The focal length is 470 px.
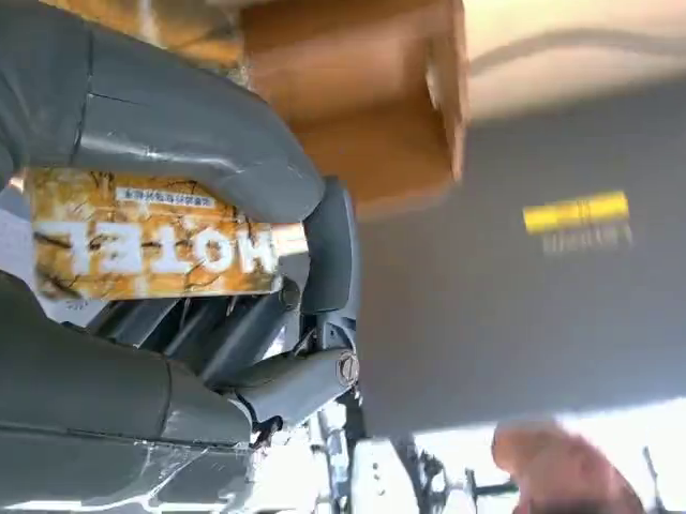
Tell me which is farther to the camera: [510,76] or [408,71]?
[510,76]

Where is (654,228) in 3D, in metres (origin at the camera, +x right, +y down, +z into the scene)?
(0.218, -0.020, 0.339)

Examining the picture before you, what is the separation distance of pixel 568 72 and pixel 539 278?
0.553 feet

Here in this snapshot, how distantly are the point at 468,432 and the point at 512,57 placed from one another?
265 millimetres

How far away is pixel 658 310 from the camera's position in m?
0.312

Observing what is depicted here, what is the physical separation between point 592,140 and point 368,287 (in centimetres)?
21.6

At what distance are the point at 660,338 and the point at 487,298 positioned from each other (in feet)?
0.348

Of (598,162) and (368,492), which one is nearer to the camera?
(598,162)

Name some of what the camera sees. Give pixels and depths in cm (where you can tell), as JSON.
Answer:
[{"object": "box", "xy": [373, 108], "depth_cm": 26.4}, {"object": "yellow-brown card", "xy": [148, 247]}]

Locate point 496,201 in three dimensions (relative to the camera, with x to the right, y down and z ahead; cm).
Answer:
(11.9, -4.3, 37.1)

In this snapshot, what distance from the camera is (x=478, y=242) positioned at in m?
0.358

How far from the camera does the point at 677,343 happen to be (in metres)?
0.301

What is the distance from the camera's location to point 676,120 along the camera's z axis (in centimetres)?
37.8

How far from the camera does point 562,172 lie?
0.373m

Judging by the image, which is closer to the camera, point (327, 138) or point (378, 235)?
point (327, 138)

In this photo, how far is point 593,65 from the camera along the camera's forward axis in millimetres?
368

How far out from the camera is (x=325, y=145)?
0.872 ft

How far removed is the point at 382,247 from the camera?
371 millimetres
